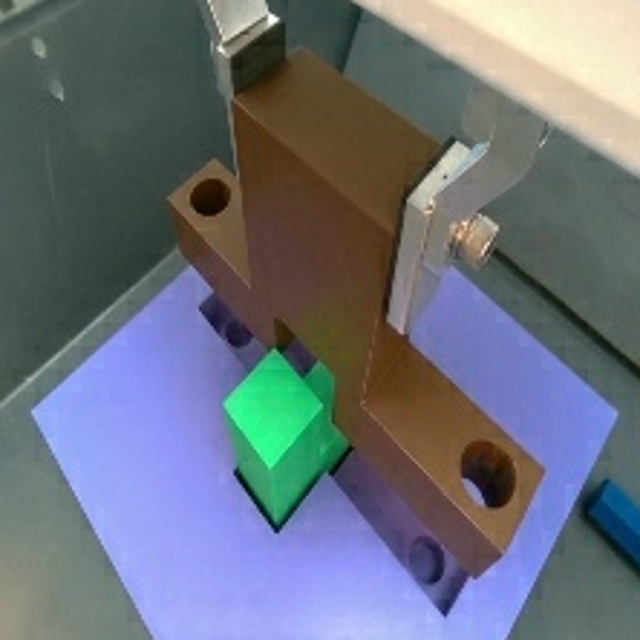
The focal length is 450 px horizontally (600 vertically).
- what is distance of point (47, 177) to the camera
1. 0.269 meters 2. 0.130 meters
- 1
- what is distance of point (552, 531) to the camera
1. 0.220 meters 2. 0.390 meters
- 1
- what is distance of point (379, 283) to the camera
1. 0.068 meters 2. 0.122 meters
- 2
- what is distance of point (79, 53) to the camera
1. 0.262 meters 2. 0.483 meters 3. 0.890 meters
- 1
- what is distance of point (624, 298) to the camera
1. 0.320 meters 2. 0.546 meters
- 1
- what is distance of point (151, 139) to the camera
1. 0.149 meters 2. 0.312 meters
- 2
